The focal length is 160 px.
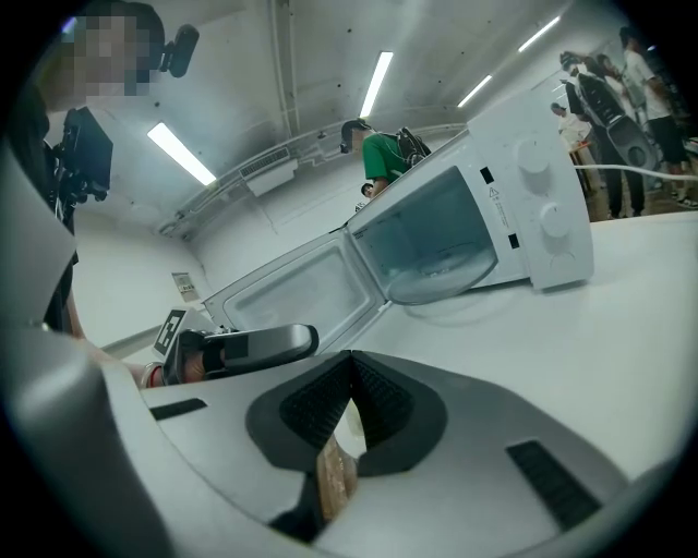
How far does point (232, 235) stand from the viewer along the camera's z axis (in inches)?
116.91

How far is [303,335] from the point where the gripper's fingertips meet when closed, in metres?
0.039

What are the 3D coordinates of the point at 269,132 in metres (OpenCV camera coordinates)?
(-1.325, -2.336, 2.072)

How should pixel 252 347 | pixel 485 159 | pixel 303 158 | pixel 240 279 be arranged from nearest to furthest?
pixel 252 347 → pixel 485 159 → pixel 240 279 → pixel 303 158

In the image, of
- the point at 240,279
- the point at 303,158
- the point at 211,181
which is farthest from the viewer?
the point at 303,158

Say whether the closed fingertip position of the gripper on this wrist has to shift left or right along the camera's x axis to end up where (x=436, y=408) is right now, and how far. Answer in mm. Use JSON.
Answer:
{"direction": "right", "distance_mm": 39}

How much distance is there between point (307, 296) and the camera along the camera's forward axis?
13.75 inches

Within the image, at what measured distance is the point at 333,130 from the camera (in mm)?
2506

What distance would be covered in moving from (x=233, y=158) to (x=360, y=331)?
132.59 inches

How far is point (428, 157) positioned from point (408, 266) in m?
0.342

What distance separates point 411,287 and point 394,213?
1.021 ft

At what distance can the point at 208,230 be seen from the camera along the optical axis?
285.8 cm

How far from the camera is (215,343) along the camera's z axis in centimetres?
11.4

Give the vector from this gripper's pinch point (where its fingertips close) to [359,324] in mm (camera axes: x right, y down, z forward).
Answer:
(31, 73, 280)

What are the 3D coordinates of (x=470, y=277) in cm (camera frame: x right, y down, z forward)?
(19.7, 0.8, 23.2)

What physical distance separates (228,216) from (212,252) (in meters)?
0.851

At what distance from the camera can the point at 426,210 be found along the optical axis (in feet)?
1.580

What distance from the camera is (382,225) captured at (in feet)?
1.625

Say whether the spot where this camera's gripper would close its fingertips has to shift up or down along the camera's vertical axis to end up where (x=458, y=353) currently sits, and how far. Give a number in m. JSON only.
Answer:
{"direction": "down", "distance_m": 0.061}

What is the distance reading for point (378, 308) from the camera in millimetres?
424

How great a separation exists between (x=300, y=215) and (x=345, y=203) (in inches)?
38.20

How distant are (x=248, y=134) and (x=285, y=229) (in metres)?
1.840

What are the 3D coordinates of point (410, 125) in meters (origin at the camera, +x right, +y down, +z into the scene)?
(1.567, -3.770, 3.225)

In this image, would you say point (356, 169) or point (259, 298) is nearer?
point (259, 298)

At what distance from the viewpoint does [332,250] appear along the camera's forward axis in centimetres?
38.5

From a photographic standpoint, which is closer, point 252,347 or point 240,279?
point 252,347
